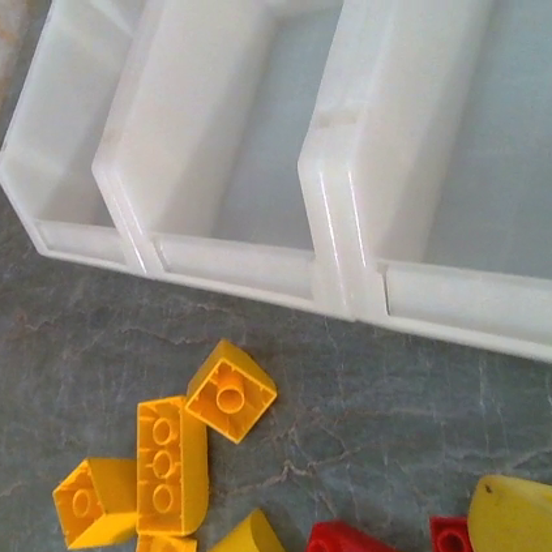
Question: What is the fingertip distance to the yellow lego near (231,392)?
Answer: approx. 0.151 m

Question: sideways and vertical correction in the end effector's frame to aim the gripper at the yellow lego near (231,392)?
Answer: right by 0.009 m, then down by 0.070 m

